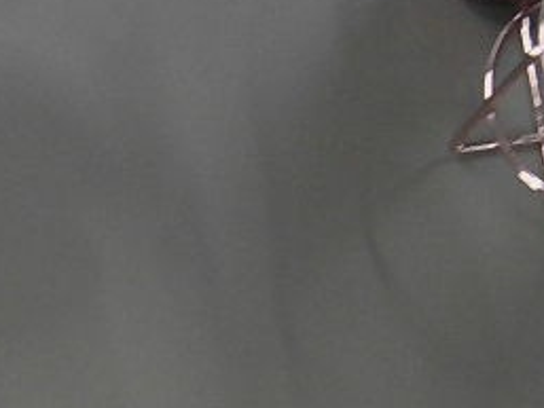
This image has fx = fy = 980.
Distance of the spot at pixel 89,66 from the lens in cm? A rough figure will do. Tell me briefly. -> I'd estimate 40 centimeters.
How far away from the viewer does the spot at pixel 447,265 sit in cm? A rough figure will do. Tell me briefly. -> About 40 centimeters from the camera.
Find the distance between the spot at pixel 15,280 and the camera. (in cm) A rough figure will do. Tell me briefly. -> Its depth is about 38 centimeters.
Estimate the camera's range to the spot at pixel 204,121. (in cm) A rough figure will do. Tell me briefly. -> The depth is 40 centimeters.
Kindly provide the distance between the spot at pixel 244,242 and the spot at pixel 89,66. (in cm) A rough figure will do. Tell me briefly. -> 9 centimeters
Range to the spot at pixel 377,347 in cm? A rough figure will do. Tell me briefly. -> The spot at pixel 377,347 sits about 39 centimeters away.
